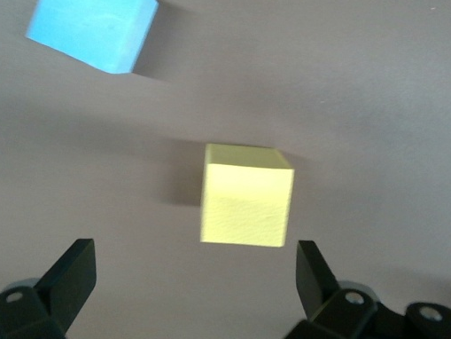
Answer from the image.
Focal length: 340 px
real distance the loose yellow block at [247, 195] to the loose light blue block at [90, 10] = 16.3 cm
width (the loose yellow block at [247, 195]) = 6.4 cm
the loose yellow block at [247, 195] distance from lens = 24.5 cm
the loose light blue block at [90, 10] range from camera = 22.0 cm
